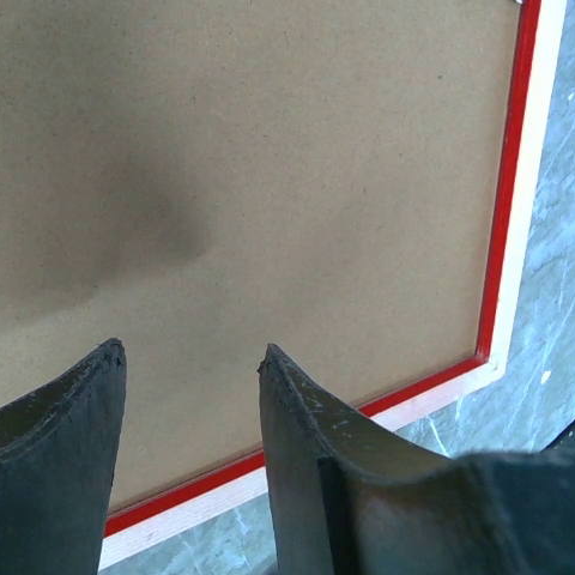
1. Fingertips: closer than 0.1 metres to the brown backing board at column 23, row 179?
yes
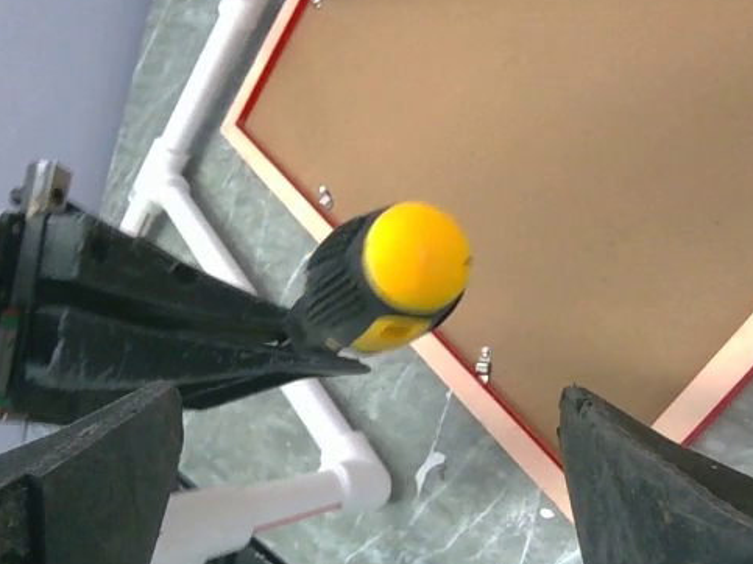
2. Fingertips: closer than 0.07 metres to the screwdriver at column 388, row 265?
yes
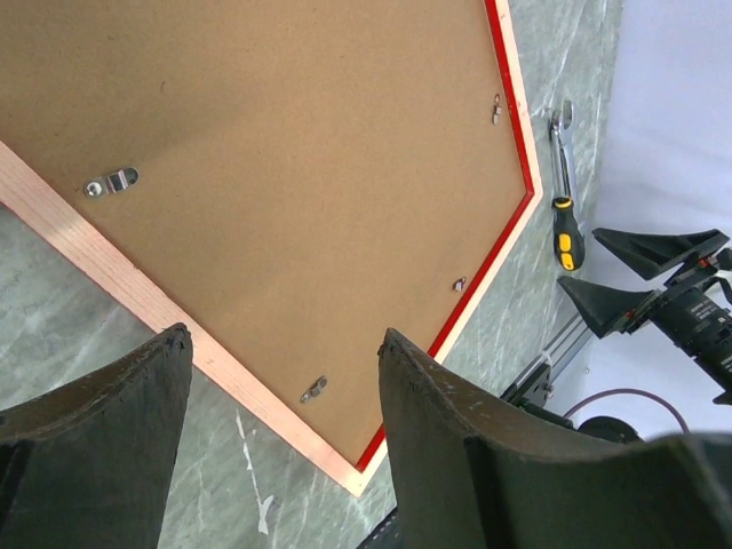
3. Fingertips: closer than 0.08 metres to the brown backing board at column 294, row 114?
no
